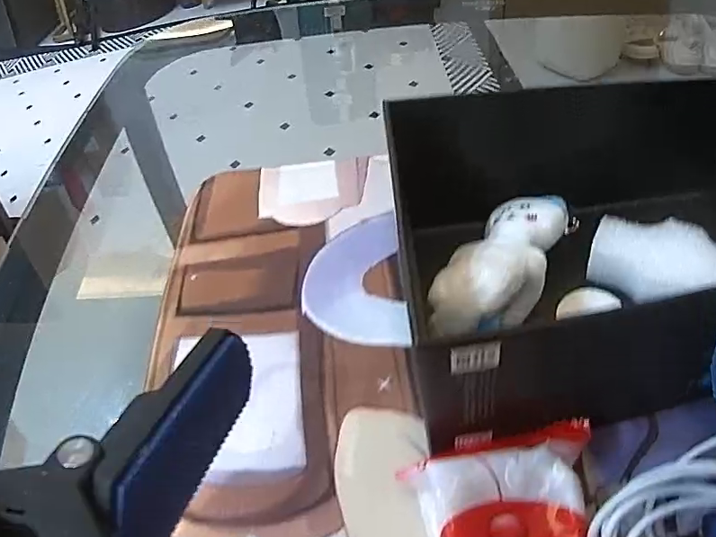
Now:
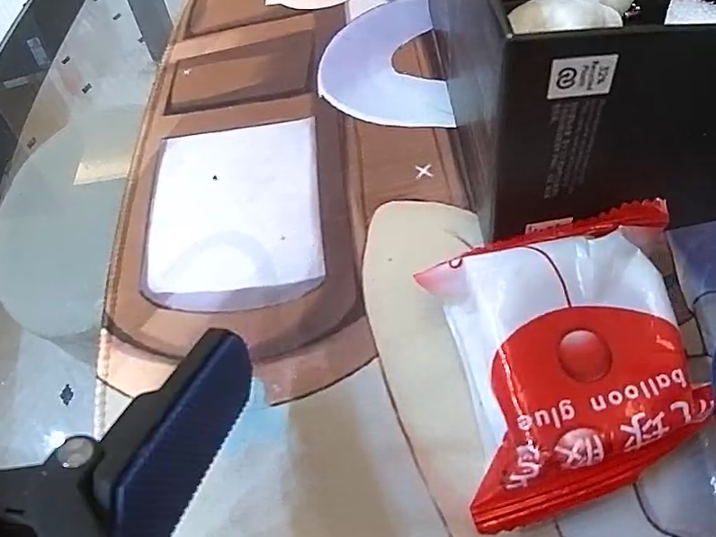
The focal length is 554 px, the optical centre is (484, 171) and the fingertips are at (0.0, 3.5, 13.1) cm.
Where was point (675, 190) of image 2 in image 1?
[590, 404]
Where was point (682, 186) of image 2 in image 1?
[597, 400]
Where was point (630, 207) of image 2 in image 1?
[553, 426]
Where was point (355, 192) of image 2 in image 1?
[330, 399]
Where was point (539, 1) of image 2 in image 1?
[471, 251]
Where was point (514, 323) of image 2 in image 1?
[458, 509]
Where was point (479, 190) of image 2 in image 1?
[421, 411]
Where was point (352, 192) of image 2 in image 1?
[327, 398]
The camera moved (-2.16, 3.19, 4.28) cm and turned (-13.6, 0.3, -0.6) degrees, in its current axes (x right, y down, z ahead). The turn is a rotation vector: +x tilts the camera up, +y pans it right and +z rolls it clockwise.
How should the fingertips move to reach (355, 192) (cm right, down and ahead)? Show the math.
Same point in image 1: (330, 399)
Lens distortion: too large to triangulate
Depth by eye ≈ 16.2 cm
Right of the camera = (x - centre x) * depth / focal length = (355 - 484) * 16.2 / 554 = -3.8 cm
Down from the camera = (y - centre y) * depth / focal length = (192 - 171) * 16.2 / 554 = 0.6 cm
From the fingertips = (right, down, depth) - fingertips = (-3.8, 0.6, 16.2) - (0.0, 3.5, 13.1) = (-3.8, -2.9, 3.1) cm
Between the fingers? no
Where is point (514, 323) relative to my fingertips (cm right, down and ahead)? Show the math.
Same point in image 1: (458, 509)
Lens distortion: too large to triangulate
Depth by eye ≈ 11.4 cm
Right of the camera = (x - centre x) * depth / focal length = (514 - 484) * 11.4 / 554 = 0.6 cm
Down from the camera = (y - centre y) * depth / focal length = (323 - 171) * 11.4 / 554 = 3.1 cm
From the fingertips = (right, down, depth) - fingertips = (0.6, 3.1, 11.4) - (0.0, 3.5, 13.1) = (0.6, -0.4, -1.7) cm
Between the fingers? yes
